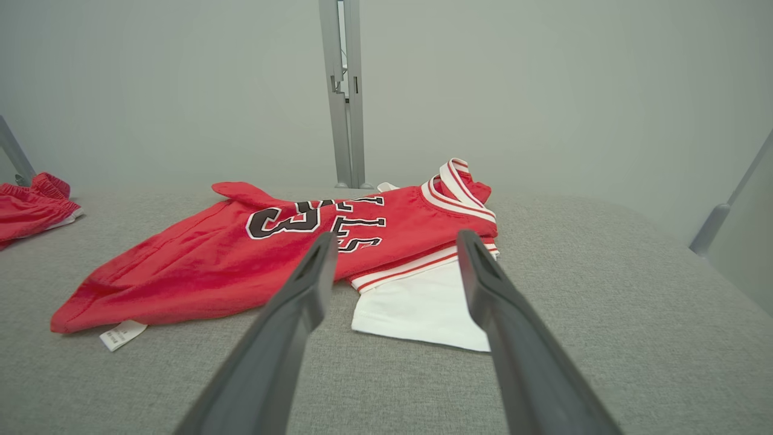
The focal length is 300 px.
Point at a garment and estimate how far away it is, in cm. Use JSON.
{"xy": [210, 267], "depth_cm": 27.6}
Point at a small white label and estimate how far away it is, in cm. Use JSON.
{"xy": [119, 336], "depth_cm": 23.8}
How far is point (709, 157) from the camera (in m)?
0.660
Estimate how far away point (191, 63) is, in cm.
66.6
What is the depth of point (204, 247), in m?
0.282
